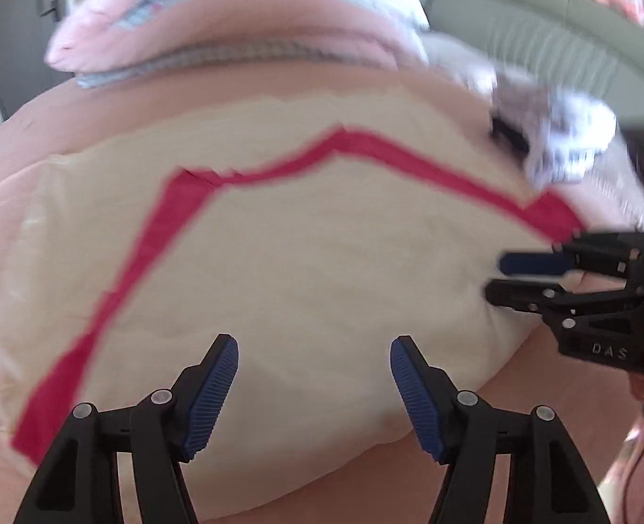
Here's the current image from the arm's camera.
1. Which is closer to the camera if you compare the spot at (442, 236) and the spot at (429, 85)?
The spot at (442, 236).
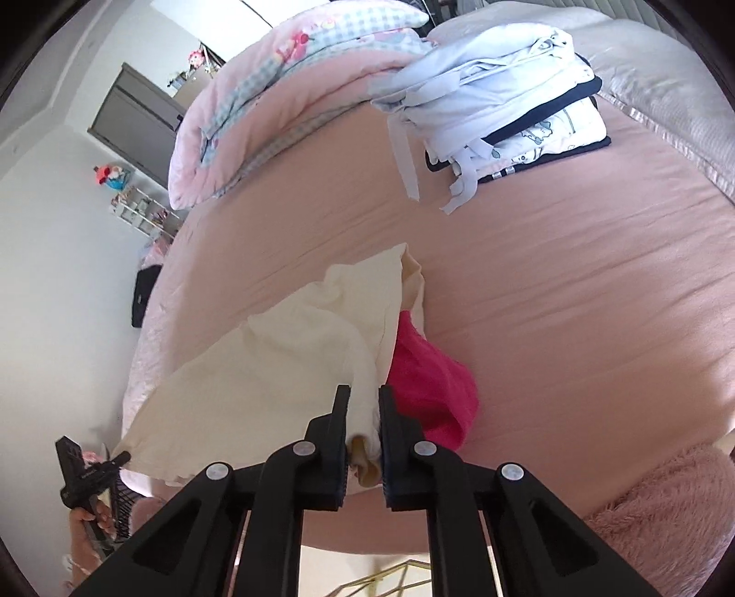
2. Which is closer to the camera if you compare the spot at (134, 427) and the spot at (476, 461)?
The spot at (476, 461).
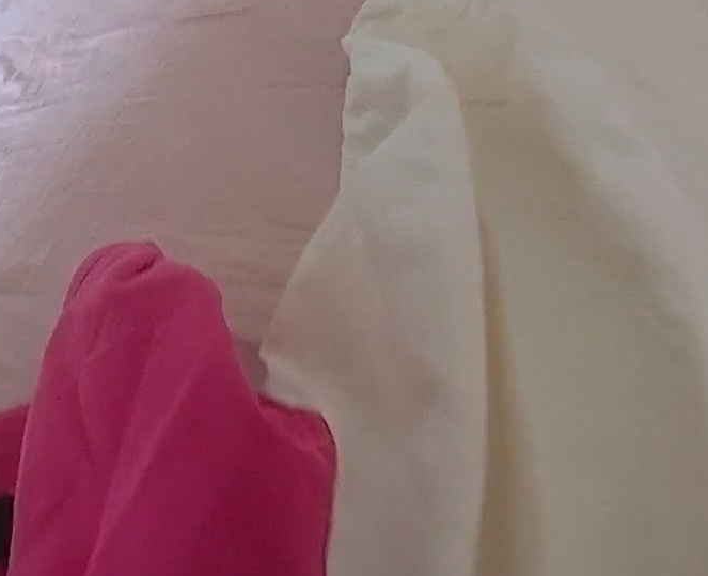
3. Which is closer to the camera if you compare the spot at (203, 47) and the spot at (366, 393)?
The spot at (366, 393).
